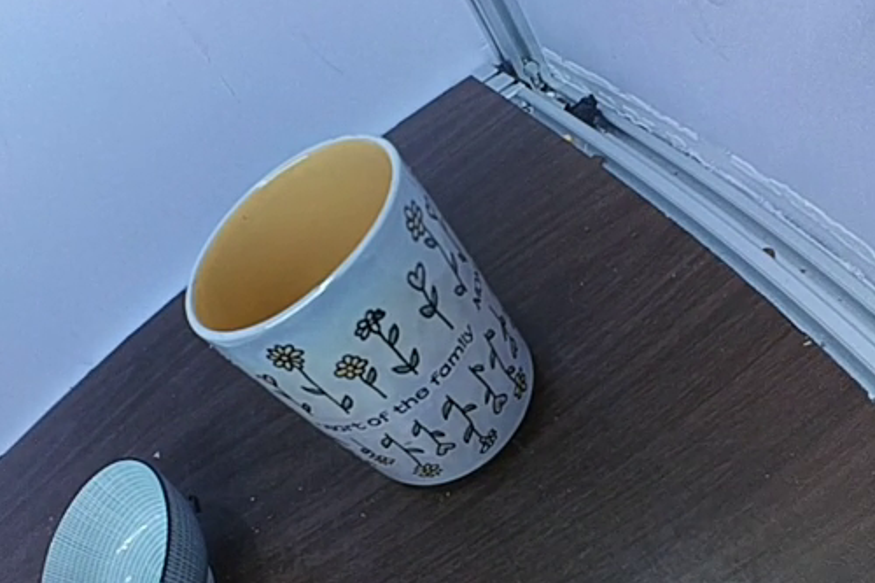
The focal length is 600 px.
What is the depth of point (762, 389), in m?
0.20
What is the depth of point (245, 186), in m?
0.47
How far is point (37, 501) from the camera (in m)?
0.40
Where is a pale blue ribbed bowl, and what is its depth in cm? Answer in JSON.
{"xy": [128, 543], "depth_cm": 26.9}
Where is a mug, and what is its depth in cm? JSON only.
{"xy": [335, 286], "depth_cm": 15.8}
